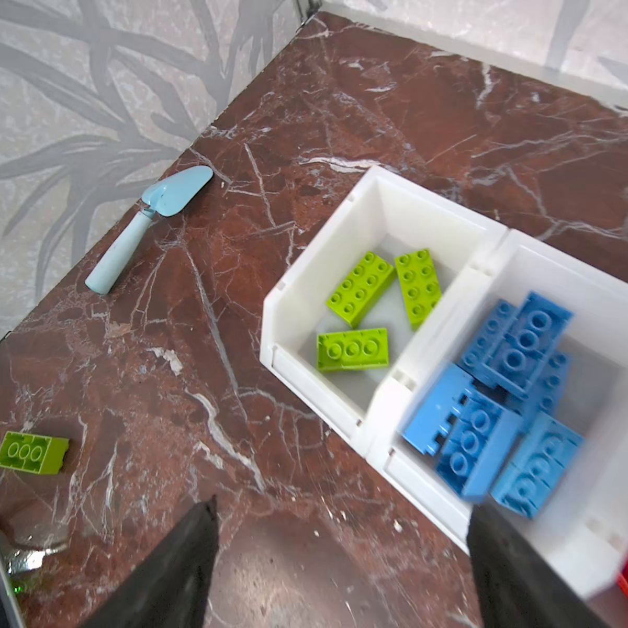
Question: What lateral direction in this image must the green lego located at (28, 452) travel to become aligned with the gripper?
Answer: right

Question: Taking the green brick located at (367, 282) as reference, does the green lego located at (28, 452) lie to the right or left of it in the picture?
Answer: left

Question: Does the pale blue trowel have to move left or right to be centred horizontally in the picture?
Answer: right

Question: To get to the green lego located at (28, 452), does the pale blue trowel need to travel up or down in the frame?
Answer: down

